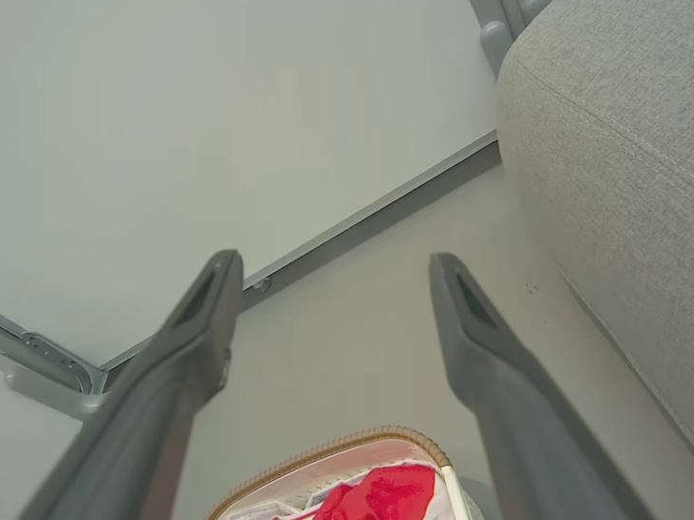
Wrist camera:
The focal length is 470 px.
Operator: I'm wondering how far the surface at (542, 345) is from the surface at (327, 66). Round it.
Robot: ~0.46 metres.
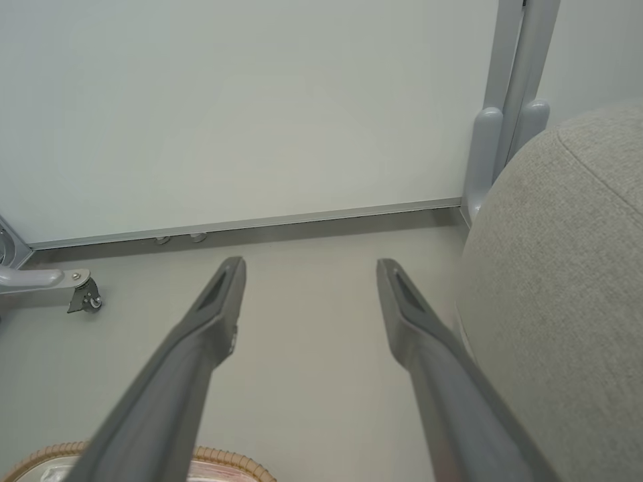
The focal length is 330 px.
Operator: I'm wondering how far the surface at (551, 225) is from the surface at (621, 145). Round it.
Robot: ~0.06 metres.
